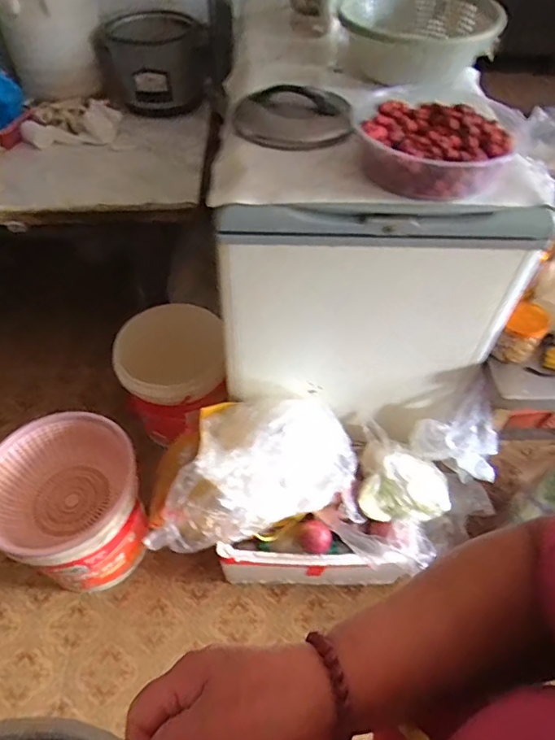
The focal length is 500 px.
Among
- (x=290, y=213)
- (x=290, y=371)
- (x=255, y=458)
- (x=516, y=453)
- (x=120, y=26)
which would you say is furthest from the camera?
(x=516, y=453)

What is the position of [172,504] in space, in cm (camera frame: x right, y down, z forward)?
(-20.8, 26.6, 97.9)

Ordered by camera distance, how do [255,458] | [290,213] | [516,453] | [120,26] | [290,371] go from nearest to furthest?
[290,213]
[255,458]
[290,371]
[120,26]
[516,453]

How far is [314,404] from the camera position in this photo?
1084 millimetres

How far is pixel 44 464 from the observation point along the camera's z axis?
123.3 cm

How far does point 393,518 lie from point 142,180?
1.160 meters

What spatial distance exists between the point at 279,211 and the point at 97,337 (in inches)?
55.07

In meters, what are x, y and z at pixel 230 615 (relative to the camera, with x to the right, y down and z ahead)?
(-0.124, 0.652, 1.318)

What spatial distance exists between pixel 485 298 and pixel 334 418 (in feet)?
1.360

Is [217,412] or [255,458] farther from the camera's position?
[217,412]

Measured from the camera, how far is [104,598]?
1345 mm

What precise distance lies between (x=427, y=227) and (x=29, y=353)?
5.370ft

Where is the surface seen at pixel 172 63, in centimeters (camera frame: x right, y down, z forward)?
(-33.9, -98.5, 159.2)

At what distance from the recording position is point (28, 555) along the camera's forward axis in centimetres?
106.9

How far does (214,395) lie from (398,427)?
1.671ft

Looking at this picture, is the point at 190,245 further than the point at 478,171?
Yes

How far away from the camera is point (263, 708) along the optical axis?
0.264 m

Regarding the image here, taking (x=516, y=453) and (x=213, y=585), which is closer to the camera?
(x=213, y=585)

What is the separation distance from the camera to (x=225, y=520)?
0.951m

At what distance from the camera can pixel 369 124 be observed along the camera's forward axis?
0.842 meters

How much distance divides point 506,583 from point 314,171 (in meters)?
0.795

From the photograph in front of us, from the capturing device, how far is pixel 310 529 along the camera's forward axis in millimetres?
1234

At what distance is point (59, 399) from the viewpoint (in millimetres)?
1861
